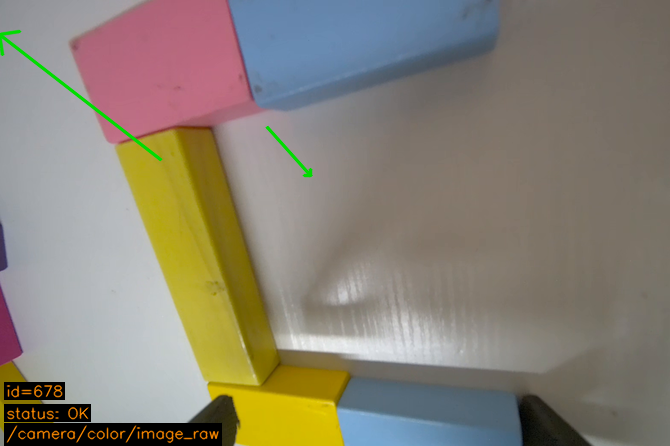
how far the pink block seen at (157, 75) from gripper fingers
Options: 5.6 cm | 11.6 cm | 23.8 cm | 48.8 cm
11.6 cm
